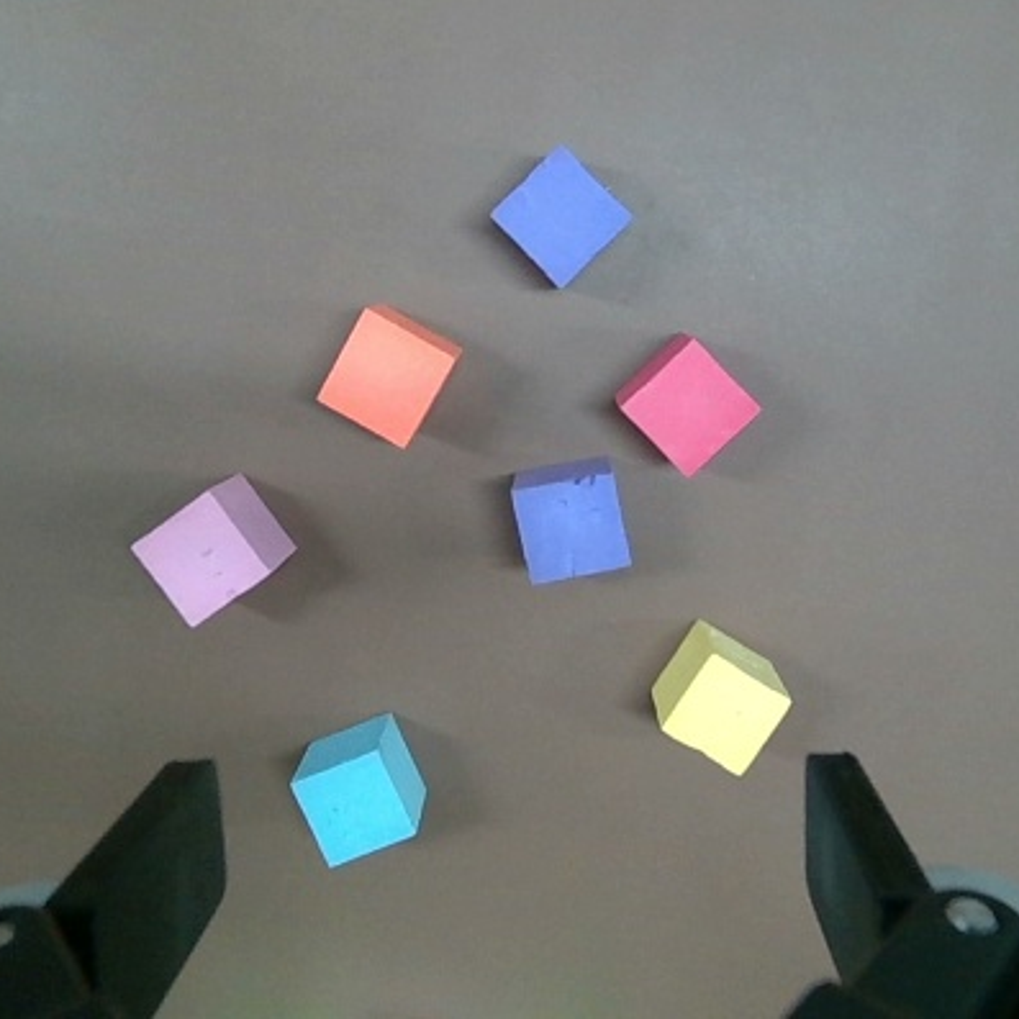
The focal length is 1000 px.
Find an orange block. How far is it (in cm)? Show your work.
Pixel: (383, 383)
Edge pixels: (360, 425), (416, 324)
Apparent span = sqrt((416 - 360)^2 + (425 - 324)^2) = 115 px
Real span ≈ 6.8 cm
Distance from the camera = focal length * real span / apparent span = 1000 * 6.8 / 115 = 59.1 cm
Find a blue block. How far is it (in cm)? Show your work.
Pixel: (560, 216)
Edge pixels: (523, 252), (597, 181)
Apparent span = sqrt((597 - 523)^2 + (252 - 181)^2) = 103 px
Real span ≈ 5.8 cm
Distance from the camera = focal length * real span / apparent span = 1000 * 5.8 / 103 = 56.3 cm
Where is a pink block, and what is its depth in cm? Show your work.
Pixel: (224, 542)
Edge pixels: (163, 587), (268, 510)
Apparent span = sqrt((268 - 163)^2 + (587 - 510)^2) = 130 px
Real span ≈ 7.6 cm
Distance from the camera = focal length * real span / apparent span = 1000 * 7.6 / 130 = 58.5 cm
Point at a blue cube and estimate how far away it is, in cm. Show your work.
Pixel: (571, 530)
Edge pixels: (520, 530), (618, 511)
Apparent span = sqrt((618 - 520)^2 + (530 - 511)^2) = 100 px
Real span ≈ 5.9 cm
Distance from the camera = focal length * real span / apparent span = 1000 * 5.9 / 100 = 59.0 cm
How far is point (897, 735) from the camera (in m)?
0.67
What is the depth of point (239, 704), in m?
0.66
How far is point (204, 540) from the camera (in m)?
0.58
